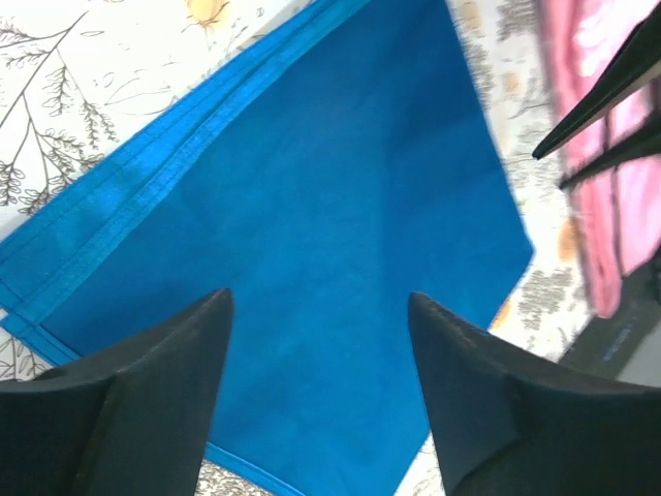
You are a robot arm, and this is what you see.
Query: From the tips of the fingers, how far is it to the cloth at (618, 204) in m?
Result: 0.374
